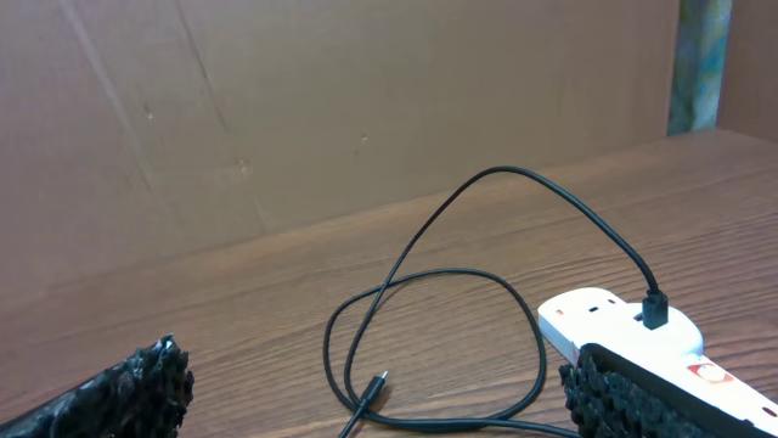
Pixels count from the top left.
Quick one: fingertip distance to the power strip at (571, 316)?
About 0.257 m from the power strip at (571, 316).
